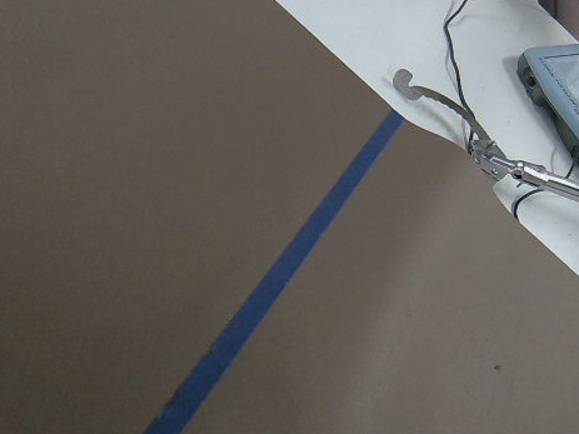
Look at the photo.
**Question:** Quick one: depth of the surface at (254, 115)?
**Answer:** 0.305 metres

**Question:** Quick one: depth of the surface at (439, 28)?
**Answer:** 0.697 metres

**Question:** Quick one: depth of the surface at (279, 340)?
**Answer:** 0.241 metres

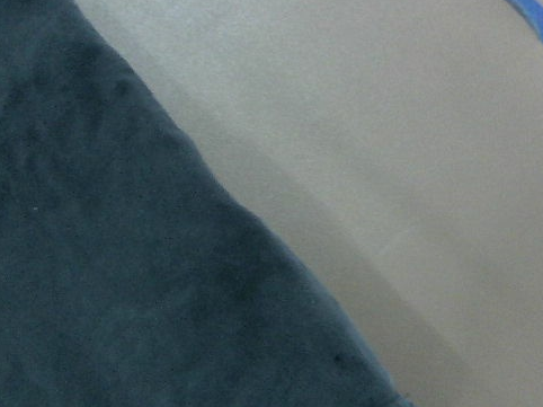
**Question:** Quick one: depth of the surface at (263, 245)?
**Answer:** 0.183 metres

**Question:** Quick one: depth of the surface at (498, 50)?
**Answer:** 0.198 metres

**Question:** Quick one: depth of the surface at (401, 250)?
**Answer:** 0.190 metres

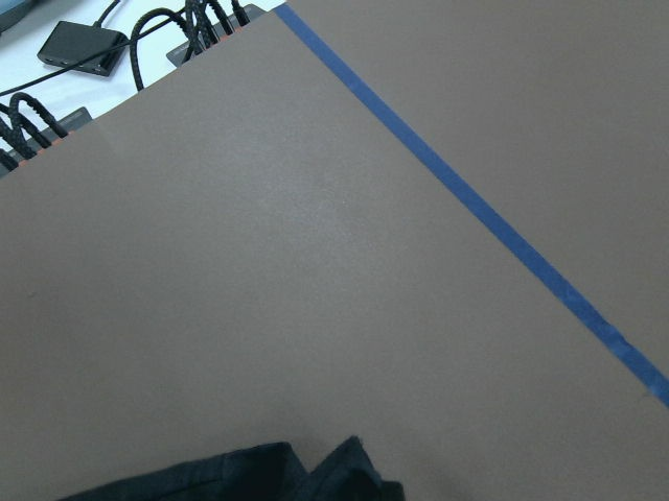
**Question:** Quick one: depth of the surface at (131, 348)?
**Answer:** 0.239 metres

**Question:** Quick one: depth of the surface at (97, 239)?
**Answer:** 0.265 metres

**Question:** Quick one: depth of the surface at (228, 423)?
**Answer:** 0.222 metres

